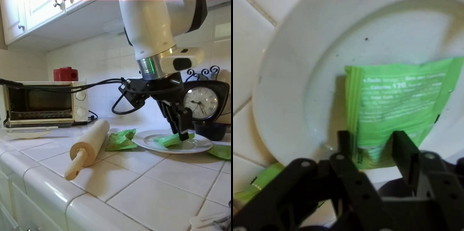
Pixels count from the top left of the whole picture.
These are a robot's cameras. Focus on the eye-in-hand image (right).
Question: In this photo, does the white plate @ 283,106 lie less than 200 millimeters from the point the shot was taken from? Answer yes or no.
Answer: yes

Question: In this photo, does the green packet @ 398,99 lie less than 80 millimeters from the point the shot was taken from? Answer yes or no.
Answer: no

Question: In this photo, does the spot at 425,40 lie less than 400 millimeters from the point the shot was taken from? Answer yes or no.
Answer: yes

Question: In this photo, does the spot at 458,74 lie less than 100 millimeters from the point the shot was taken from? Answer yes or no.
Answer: no

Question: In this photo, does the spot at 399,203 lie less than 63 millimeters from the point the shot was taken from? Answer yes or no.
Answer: no

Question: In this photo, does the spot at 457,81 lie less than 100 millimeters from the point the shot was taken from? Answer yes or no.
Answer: no

